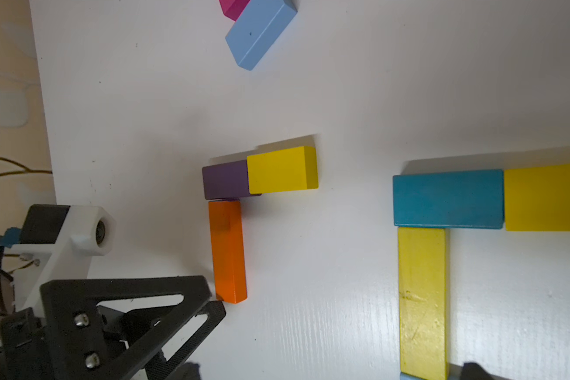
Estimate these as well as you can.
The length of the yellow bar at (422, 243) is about nine centimetres.
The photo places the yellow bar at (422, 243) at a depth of eighteen centimetres.
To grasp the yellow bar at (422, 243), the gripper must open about three centimetres.
